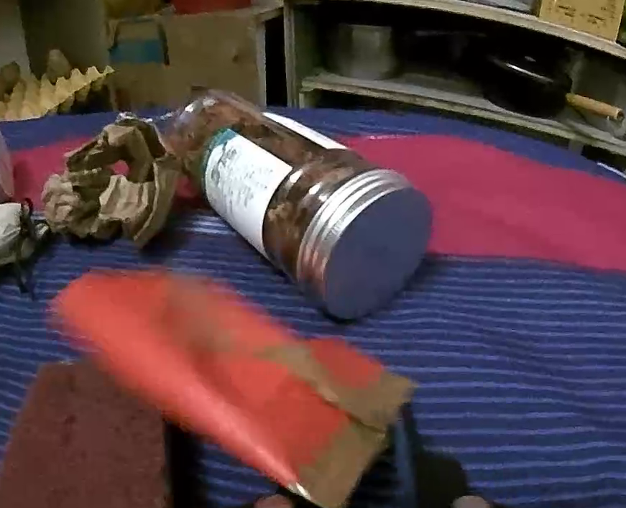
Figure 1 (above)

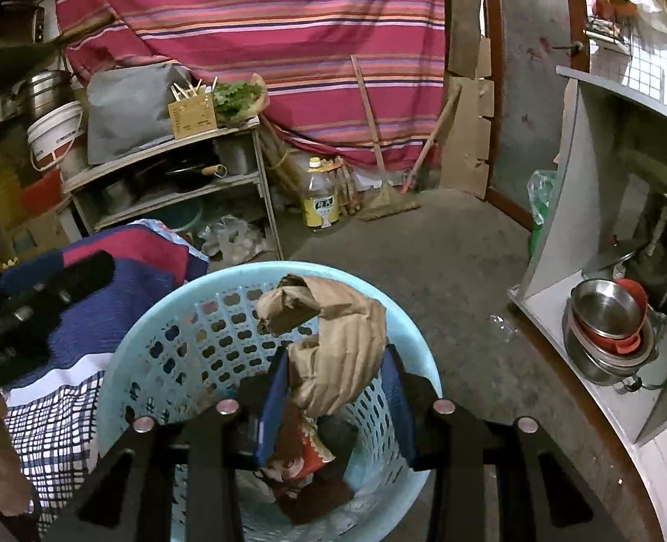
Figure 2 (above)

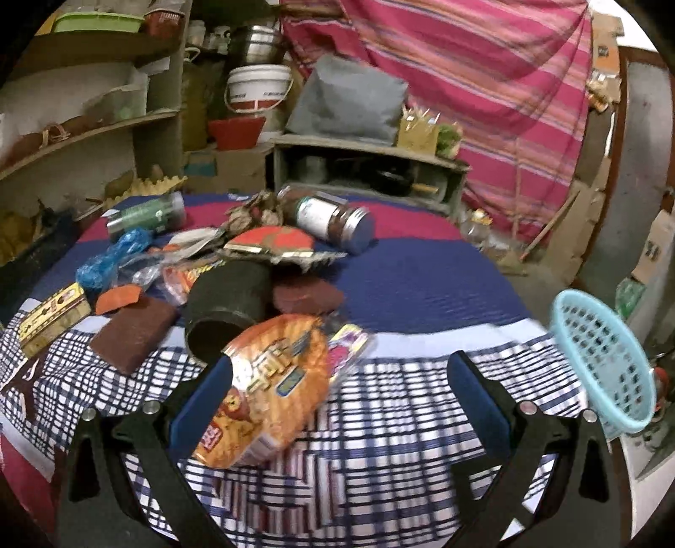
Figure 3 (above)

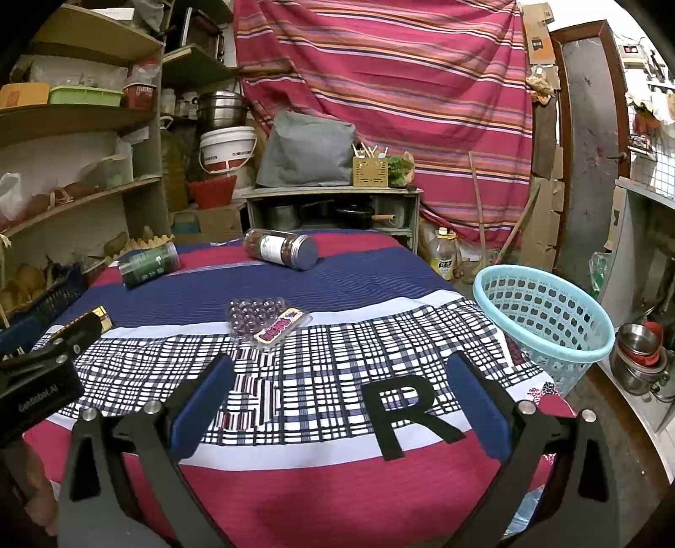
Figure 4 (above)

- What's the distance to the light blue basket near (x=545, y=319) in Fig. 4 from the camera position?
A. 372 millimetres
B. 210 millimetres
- A
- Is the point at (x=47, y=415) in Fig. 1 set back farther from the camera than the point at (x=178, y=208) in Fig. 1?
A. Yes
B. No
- B
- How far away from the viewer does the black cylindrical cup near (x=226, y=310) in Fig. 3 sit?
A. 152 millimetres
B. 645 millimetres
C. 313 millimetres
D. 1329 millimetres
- A
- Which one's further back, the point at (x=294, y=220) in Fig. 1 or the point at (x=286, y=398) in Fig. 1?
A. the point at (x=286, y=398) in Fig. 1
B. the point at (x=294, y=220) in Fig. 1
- B
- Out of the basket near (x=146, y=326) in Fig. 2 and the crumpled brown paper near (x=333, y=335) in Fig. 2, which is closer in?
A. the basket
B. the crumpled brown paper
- B
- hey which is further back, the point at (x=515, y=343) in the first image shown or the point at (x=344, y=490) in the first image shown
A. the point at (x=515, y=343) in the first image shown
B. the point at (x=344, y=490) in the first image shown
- A
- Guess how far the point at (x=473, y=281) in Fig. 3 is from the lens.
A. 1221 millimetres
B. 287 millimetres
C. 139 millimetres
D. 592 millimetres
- B
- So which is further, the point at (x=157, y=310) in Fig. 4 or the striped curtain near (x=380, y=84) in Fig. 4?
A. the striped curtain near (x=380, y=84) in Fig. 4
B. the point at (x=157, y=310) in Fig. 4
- A
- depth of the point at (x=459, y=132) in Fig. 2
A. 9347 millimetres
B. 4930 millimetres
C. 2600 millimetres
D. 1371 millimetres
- D
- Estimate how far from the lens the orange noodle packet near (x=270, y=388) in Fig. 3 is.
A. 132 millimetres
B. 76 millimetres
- A
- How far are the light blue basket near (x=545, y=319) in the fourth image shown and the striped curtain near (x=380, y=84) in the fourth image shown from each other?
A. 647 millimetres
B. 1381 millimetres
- B
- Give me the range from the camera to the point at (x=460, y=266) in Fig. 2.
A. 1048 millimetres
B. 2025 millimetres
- A
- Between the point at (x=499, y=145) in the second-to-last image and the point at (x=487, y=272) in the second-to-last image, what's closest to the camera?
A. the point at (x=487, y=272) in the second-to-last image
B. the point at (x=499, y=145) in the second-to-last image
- A
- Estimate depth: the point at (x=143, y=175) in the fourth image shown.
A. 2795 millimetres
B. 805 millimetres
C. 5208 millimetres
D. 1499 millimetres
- B
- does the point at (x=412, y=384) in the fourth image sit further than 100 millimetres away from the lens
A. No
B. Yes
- B
